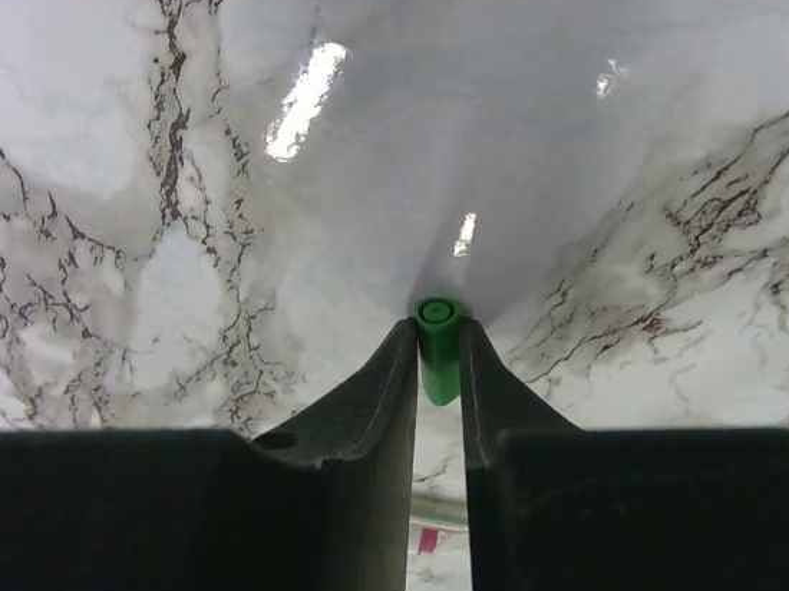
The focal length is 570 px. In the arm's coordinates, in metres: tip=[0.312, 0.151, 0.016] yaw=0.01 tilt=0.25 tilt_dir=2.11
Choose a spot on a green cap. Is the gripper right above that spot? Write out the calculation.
Green cap: pixel (438, 314)
Where the gripper would land: (439, 334)
Gap right in the picture ≈ 0.000 m
Gap up in the picture ≈ 0.007 m
Picture right, in the arm's axes = (cos(yaw), sin(yaw)) = (cos(0.01), sin(0.01)) = (1.000, 0.010)
Picture up, in the arm's axes = (-sin(yaw), cos(yaw)) = (-0.010, 1.000)
Move = gap right * picture right + gap up * picture up = 0.000 * (1.000, 0.010) + 0.007 * (-0.010, 1.000) = (0.000, 0.007) m
Goal = tip + move = (0.312, 0.151) + (0.000, 0.007) = (0.312, 0.158) m
Length of the move = sqrt(0.000^2 + 0.007^2) = 0.007 m
Lined up (within 0.02 m)? 0.007 < 0.02, so yes
